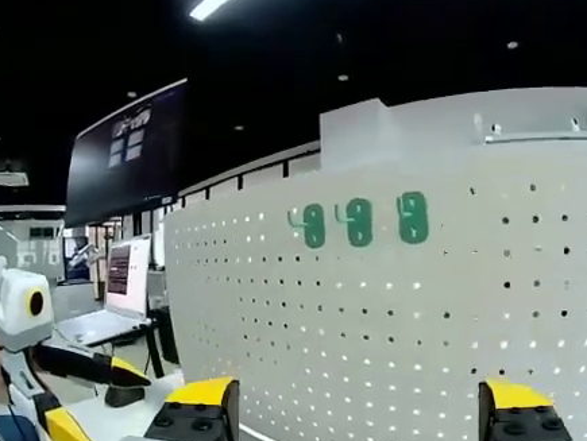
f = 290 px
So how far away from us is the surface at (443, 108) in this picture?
240.8 centimetres
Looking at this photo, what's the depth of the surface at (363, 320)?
25.2 centimetres
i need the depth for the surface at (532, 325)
15.4 centimetres
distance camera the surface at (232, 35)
215.4 centimetres
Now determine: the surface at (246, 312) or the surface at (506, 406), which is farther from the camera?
the surface at (246, 312)
